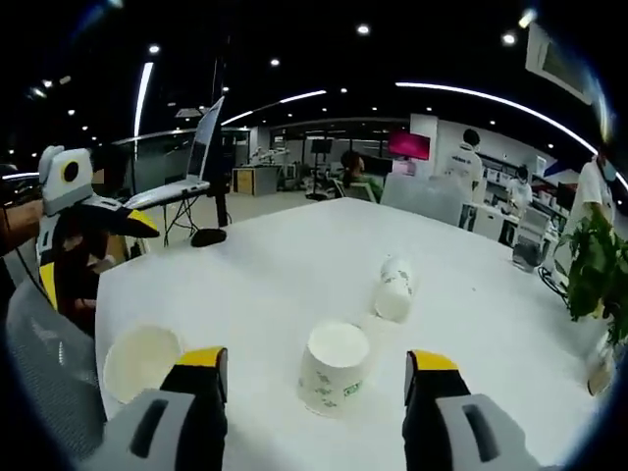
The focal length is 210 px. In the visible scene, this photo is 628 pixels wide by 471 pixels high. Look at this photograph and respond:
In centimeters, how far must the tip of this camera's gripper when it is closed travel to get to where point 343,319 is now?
17.2

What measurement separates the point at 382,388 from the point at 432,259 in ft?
1.340

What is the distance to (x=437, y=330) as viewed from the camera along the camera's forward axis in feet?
0.863

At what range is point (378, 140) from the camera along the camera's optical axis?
469.8 cm

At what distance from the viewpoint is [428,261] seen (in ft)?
1.571

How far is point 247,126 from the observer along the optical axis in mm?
5002

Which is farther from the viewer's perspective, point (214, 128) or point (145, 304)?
point (214, 128)

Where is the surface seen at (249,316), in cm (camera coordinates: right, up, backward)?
(-9.5, -9.7, -28.2)

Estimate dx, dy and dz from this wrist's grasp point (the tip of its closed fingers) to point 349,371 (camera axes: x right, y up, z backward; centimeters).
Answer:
(1.5, -3.4, -0.5)

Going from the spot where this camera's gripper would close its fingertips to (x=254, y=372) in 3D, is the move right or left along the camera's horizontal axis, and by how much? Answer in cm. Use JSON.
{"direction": "left", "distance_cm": 7.9}

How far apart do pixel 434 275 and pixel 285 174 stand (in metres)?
5.152

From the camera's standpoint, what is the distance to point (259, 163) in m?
5.061

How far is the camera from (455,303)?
32.0 centimetres

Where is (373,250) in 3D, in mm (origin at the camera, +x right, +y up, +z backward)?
(153, 0, -520)

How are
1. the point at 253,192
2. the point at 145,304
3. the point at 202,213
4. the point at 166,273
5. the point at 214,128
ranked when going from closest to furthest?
1. the point at 145,304
2. the point at 166,273
3. the point at 214,128
4. the point at 202,213
5. the point at 253,192

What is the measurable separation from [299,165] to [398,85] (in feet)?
10.415

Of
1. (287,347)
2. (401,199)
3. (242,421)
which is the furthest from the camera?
(401,199)

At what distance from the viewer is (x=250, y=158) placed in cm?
505.7

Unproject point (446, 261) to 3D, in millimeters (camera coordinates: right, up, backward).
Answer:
(364, -29, -483)

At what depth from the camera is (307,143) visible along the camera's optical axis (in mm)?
5058

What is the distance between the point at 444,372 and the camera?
0.232 feet

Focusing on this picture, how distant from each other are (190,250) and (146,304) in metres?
0.223

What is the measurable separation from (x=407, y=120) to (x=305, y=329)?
18.704ft

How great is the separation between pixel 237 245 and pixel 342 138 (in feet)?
17.928

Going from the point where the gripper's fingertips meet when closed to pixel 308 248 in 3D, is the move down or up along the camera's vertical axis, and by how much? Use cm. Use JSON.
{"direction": "up", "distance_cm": 6.0}

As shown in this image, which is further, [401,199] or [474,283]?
[401,199]

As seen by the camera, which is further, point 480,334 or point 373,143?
point 373,143
